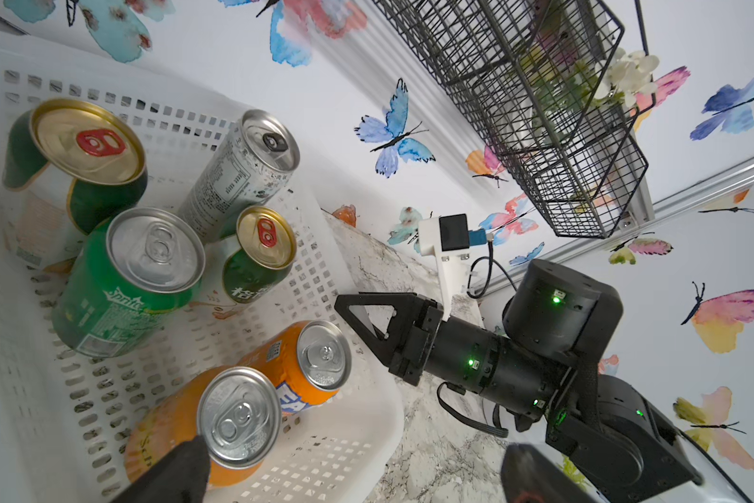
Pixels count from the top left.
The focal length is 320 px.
Q: Next: overall length of the bright green can at pixel (139, 264). Give it in meters.
A: 0.113
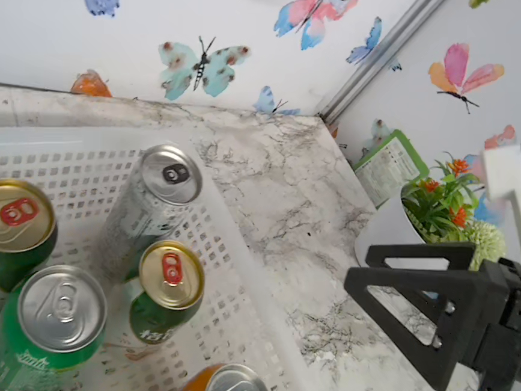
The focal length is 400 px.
Q: Next: overall length of the silver can at pixel (163, 187). Give it in meters.
A: 0.136
